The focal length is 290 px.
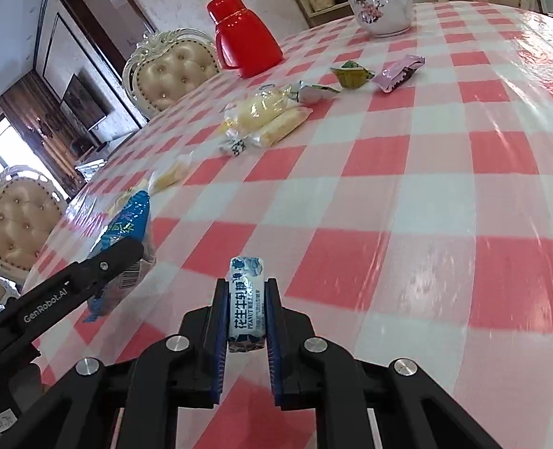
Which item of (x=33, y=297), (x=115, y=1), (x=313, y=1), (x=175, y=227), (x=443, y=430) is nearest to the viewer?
(x=443, y=430)

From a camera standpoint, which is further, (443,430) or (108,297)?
(108,297)

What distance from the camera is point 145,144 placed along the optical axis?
690 mm

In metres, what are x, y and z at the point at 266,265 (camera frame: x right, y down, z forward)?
(-0.007, 0.029, 0.206)

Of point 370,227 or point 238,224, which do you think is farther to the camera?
point 238,224

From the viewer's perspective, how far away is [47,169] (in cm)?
377.9

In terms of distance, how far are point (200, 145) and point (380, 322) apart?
0.410 meters

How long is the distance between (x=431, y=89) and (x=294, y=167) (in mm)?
189

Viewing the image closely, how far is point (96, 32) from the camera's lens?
1.892 meters

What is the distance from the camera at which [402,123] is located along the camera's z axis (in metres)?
0.254

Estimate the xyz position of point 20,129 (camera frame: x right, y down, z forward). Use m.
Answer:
(-4.328, -1.627, 3.334)

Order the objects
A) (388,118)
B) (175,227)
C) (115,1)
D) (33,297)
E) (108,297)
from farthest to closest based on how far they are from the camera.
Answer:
1. (115,1)
2. (175,227)
3. (388,118)
4. (108,297)
5. (33,297)

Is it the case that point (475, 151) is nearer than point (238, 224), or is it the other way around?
point (475, 151)

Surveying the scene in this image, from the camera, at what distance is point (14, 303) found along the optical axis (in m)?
0.087

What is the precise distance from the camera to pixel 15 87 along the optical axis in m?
3.053

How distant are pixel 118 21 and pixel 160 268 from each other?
10.352ft

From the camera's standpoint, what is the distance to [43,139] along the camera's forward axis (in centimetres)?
368.4

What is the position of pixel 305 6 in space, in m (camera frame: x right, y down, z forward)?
(0.164, -1.004, 1.075)

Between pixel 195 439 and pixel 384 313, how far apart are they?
126 millimetres

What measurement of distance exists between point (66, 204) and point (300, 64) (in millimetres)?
1203

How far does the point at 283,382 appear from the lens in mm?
67

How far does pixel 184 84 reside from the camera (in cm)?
128.0

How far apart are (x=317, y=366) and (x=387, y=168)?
18.7cm
